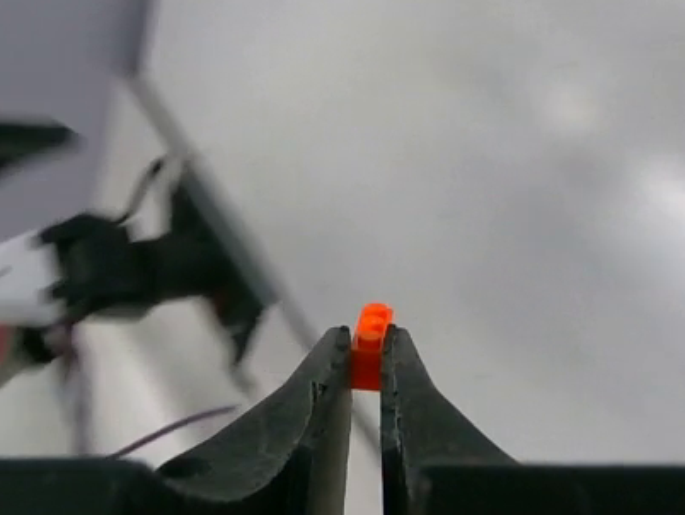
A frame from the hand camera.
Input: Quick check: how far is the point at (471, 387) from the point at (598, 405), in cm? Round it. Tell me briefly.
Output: Around 9 cm.
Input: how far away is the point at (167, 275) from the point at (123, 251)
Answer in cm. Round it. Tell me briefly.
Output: 5 cm
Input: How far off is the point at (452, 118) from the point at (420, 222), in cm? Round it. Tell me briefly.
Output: About 7 cm apart.
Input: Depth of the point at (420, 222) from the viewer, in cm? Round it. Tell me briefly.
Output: Roughly 42 cm.
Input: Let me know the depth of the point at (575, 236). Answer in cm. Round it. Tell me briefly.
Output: Approximately 33 cm.
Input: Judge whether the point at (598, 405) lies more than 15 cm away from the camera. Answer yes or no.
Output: Yes
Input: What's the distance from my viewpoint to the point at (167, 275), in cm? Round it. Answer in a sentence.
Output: It's about 60 cm away.
